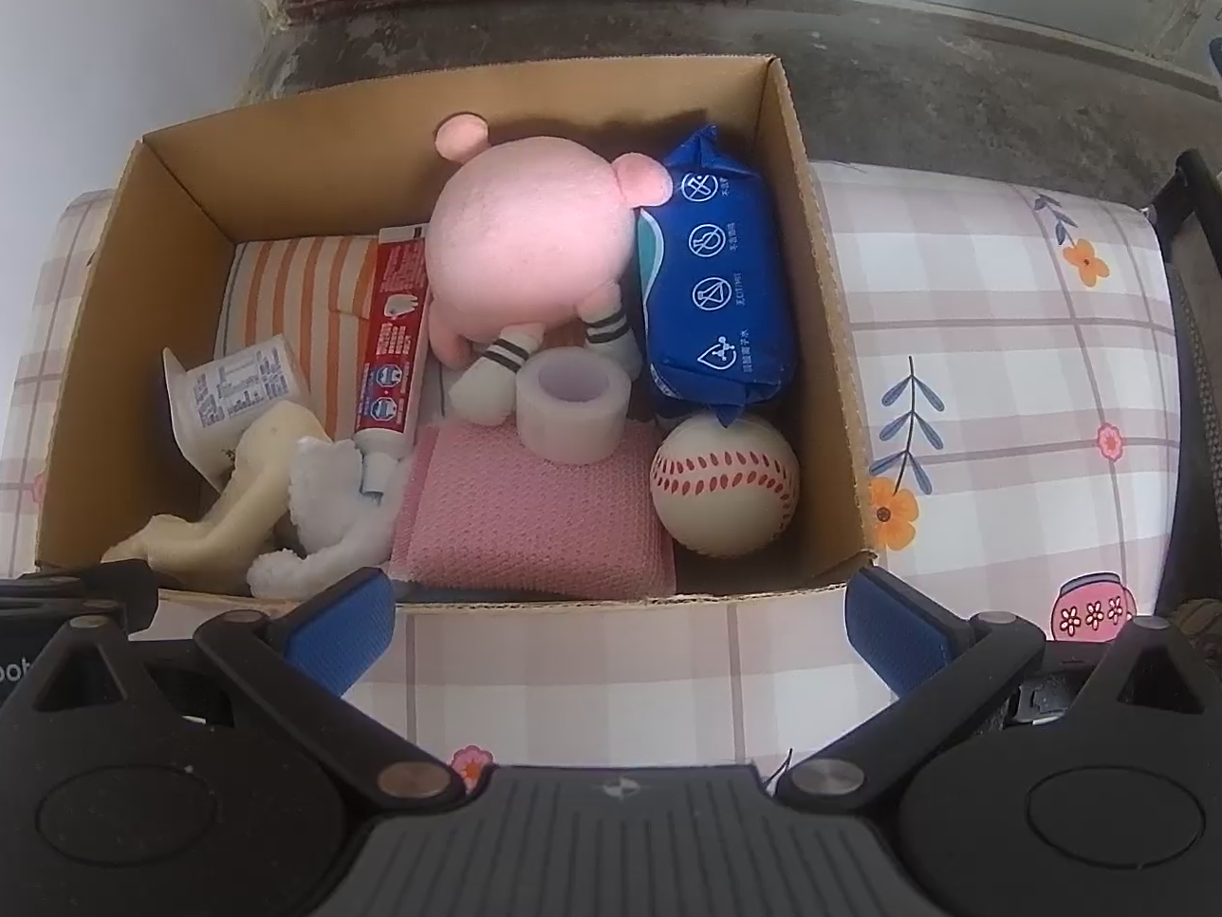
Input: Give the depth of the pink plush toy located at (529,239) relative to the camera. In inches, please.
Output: Its depth is about 10.8 inches.
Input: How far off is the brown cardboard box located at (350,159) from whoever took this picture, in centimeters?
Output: The brown cardboard box located at (350,159) sits about 31.2 centimeters away.
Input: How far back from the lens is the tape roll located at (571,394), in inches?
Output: Somewhere near 11.2 inches.
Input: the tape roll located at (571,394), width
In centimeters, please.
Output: Around 4.3 centimeters, I'd say.
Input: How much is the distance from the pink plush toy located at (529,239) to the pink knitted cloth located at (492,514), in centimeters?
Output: Roughly 10.9 centimeters in a straight line.
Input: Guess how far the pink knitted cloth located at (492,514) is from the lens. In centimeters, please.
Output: I'd say 26.9 centimeters.
